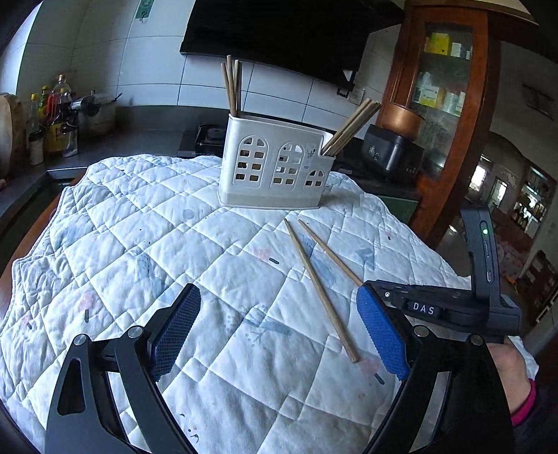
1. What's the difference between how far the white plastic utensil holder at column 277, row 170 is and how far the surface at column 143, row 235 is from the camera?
4 inches
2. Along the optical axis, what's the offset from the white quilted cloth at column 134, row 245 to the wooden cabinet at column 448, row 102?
22 inches
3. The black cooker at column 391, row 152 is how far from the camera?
35 inches
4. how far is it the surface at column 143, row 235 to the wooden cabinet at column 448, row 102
56 inches
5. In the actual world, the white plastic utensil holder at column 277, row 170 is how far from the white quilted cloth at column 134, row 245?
9 inches
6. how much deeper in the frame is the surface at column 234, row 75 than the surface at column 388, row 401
6 inches
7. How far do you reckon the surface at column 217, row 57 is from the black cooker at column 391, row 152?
37 inches
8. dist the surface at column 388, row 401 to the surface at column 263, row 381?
5 inches
